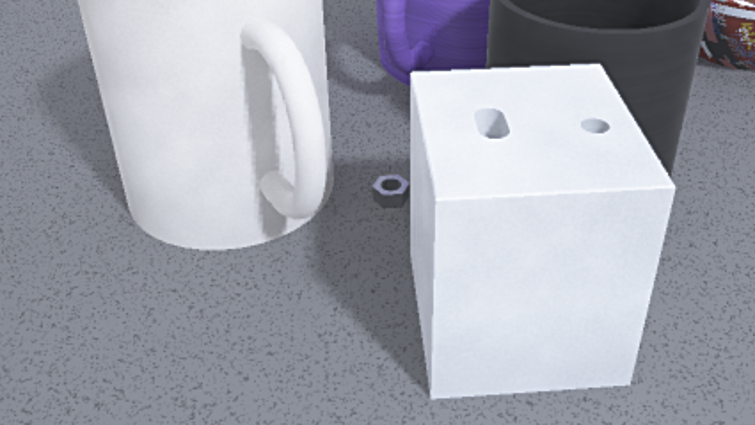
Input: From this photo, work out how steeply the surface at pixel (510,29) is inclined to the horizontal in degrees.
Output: 90 deg
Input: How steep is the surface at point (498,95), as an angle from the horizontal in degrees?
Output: 0 deg
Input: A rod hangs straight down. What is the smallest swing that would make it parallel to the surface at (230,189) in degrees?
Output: 0 deg
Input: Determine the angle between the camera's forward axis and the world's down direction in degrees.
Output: 52 deg
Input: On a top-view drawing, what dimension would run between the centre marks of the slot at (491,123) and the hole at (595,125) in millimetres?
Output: 29mm
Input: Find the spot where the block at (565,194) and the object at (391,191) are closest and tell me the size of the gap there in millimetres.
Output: 27mm
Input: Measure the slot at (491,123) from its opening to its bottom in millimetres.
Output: 9mm
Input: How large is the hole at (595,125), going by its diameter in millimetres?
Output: 8mm
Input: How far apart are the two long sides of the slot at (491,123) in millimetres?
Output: 9mm
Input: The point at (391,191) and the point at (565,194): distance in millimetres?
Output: 122mm
